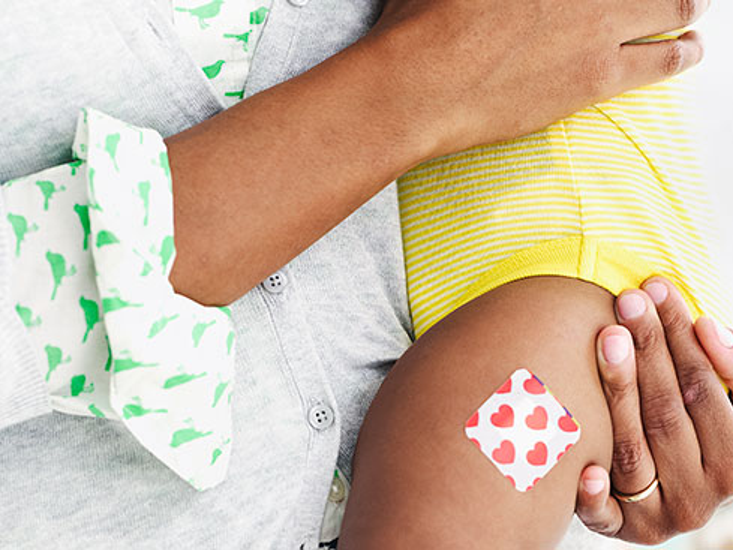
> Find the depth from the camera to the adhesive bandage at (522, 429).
Close to 608 millimetres.
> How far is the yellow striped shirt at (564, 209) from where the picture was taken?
639 millimetres or so.
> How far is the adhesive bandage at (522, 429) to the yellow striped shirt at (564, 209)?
Roughly 108 millimetres.
